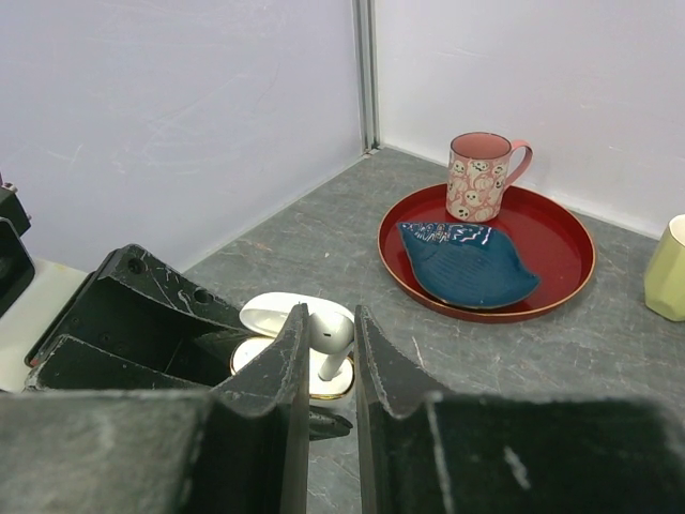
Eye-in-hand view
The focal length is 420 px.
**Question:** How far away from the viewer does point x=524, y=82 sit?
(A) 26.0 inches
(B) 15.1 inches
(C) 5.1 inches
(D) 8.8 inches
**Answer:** (A)

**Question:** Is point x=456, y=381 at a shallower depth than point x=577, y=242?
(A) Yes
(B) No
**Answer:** (A)

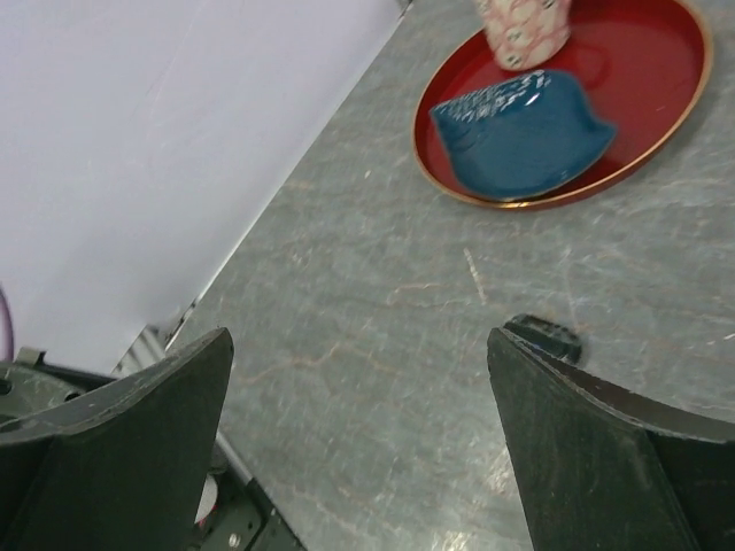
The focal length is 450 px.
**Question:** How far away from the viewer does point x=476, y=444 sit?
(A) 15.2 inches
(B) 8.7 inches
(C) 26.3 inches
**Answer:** (A)

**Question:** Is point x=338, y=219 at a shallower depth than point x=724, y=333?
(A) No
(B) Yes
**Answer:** (A)

